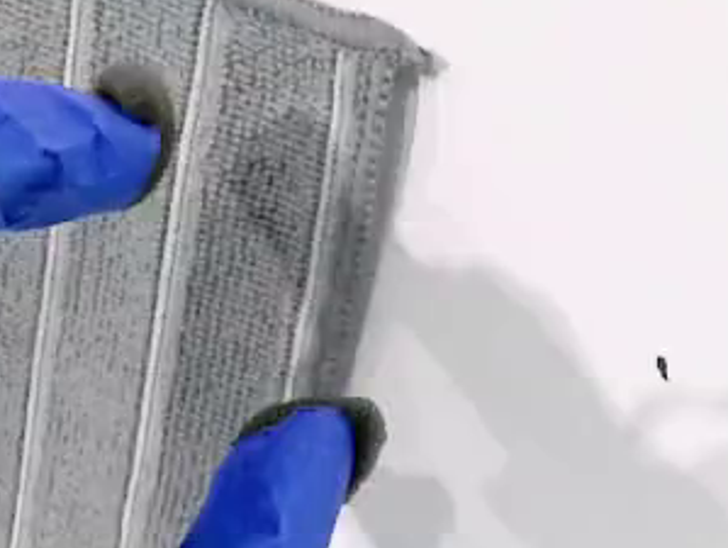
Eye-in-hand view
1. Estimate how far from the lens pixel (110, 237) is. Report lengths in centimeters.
18.7 cm
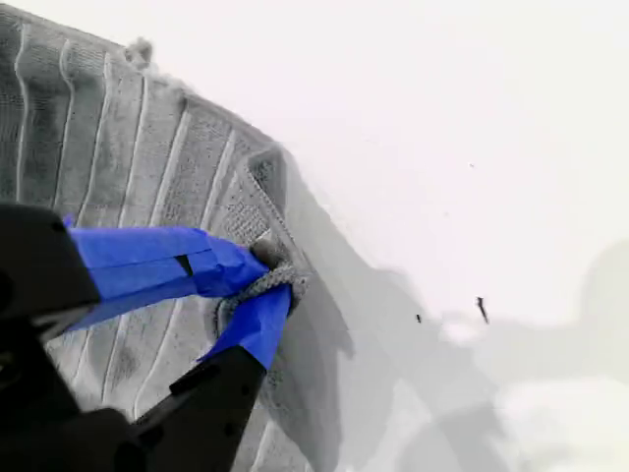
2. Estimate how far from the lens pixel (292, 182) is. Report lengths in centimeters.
18.7 cm
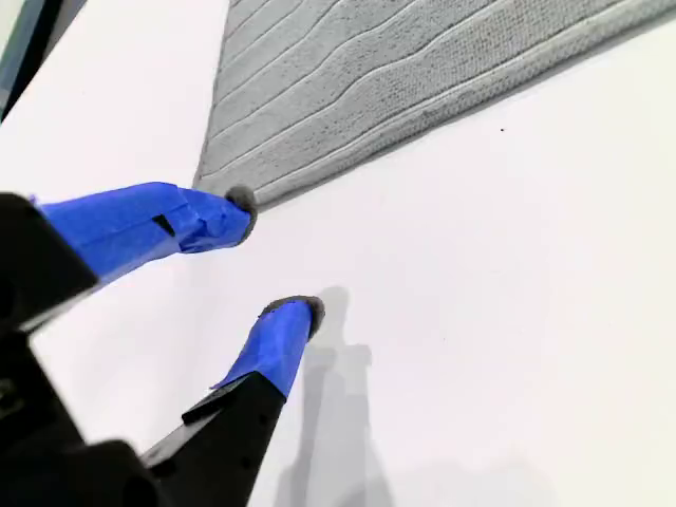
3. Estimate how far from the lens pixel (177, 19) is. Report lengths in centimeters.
33.4 cm
